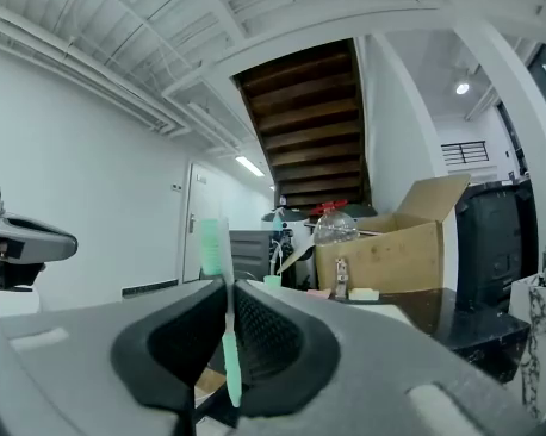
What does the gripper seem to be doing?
It seems to be holding and moving a toothbrush.
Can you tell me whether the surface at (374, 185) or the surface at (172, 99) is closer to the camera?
surface at (172, 99)
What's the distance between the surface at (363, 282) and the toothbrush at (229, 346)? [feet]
2.6
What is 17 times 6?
17 times 6 is 102.
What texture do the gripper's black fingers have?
Their inner faces have a fine, bumpy grid-like texture.
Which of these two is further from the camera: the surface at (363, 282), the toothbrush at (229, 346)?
surface at (363, 282)
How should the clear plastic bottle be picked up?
Grip it gently so that its thin plastic sides don't get crushed.
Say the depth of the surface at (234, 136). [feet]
7.9
